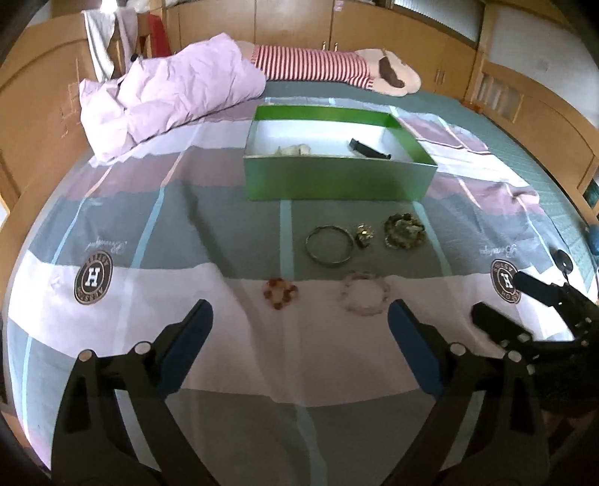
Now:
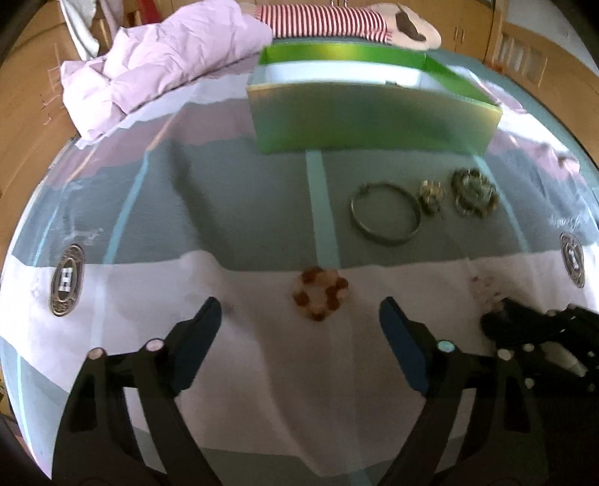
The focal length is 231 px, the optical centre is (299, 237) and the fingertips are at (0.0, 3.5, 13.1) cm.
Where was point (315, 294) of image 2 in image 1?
[276, 292]
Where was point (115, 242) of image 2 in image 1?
[140, 253]
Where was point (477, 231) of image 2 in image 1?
[400, 260]
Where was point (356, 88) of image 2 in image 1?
[320, 160]
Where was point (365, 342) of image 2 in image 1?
[306, 324]
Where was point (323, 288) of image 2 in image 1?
[281, 289]
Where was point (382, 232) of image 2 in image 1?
[324, 258]
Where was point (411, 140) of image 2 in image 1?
[360, 193]
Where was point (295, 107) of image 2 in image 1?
[274, 172]
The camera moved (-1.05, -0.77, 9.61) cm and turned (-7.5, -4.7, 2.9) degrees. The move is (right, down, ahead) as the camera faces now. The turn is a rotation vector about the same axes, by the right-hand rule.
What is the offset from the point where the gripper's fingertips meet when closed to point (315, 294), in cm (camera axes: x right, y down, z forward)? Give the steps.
Same point in image 1: (276, 292)
Lens distortion: small
Without the rotation = (276, 292) rotated by (7.5, 4.7, -2.9) degrees = (297, 261)
Parallax in y = 261 - 294 = -33 px
Pixels from centre = 261 - 237 = 24 px
Depth = (focal length * move down - pixels from centre * move ahead) / parallax = (231 * (-0.77) - 24 * 9.61) / (-33) = (-177.87 - 230.64) / (-33) = -408.51 / (-33) = 12.4 cm
Right of the camera = (x - centre x) * depth / focal length = (315 - 299) * 12.4 / 231 = 0.9 cm
Down from the camera = (y - centre y) * depth / focal length = (294 - 237) * 12.4 / 231 = 3.1 cm
Offset = (right, down, depth) - fingertips = (0.9, 3.1, 12.4) - (0.0, 3.5, 13.1) = (0.9, -0.4, -0.7) cm
Would the fingertips close on that exact spot? yes
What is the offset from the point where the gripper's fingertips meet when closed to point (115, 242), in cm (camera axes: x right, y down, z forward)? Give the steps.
Same point in image 1: (140, 253)
Lens distortion: too large to triangulate
Depth ~ 16.4 cm
Right of the camera ~ -17.2 cm
Down from the camera ~ 0.5 cm
Offset = (right, down, depth) - fingertips = (-17.2, 0.5, 16.4) - (0.0, 3.5, 13.1) = (-17.2, -3.0, 3.3) cm
Would the fingertips close on that exact spot? no
